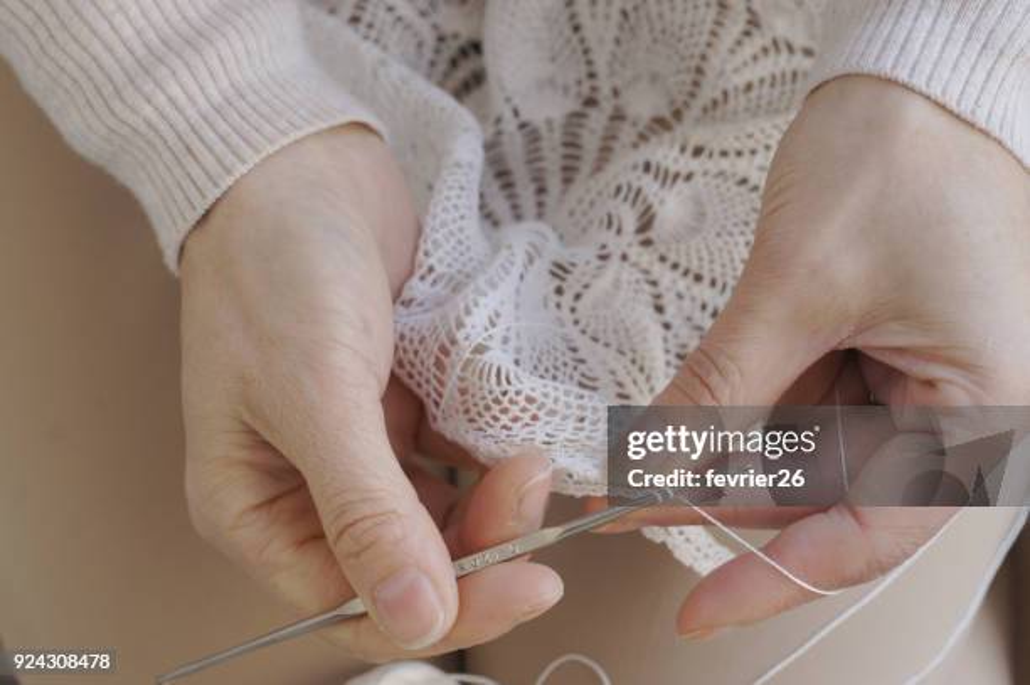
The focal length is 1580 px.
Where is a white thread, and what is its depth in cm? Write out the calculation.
Position in the image: (759, 552)
Edges: (677, 497), (830, 596)
Apparent size = √((830 - 677)² + (596 - 497)²) = 182 px
Actual size ≈ 4.5 cm
Distance from the camera = focal length × actual size / apparent size = 1580 × 4.5 / 182 = 39.1 cm
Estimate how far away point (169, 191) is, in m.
0.420
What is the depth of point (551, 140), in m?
0.476
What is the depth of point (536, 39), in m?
0.462
